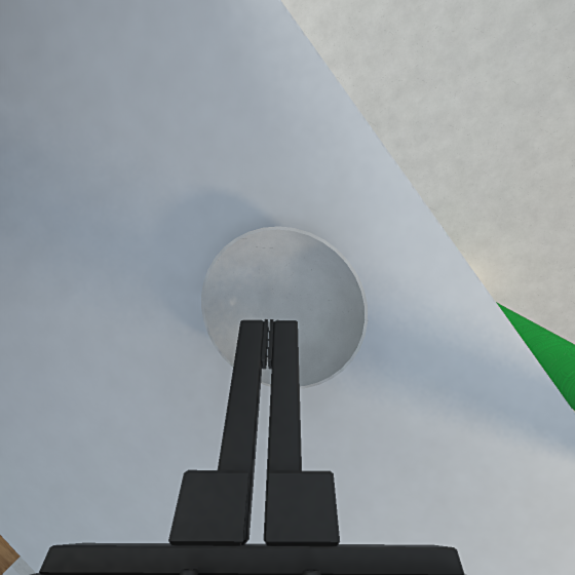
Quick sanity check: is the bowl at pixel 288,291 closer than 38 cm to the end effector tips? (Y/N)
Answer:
Y
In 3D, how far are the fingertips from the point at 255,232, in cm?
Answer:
13.5 cm, roughly.
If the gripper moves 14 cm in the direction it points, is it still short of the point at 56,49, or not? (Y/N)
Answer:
Y
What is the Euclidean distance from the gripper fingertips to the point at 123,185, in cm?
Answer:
It measures 30.9 cm.
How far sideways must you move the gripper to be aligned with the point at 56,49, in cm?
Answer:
Around 26.2 cm to the left.
